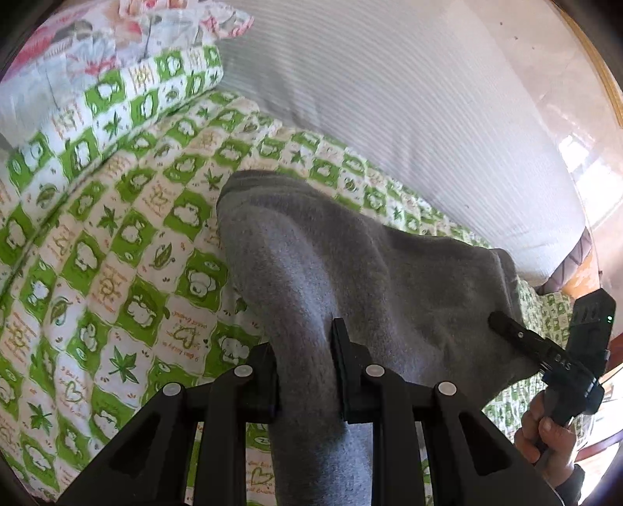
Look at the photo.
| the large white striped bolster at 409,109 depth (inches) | 13 |
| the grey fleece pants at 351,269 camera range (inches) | 6 |
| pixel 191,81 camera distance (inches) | 9 |
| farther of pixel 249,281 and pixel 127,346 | pixel 127,346 |
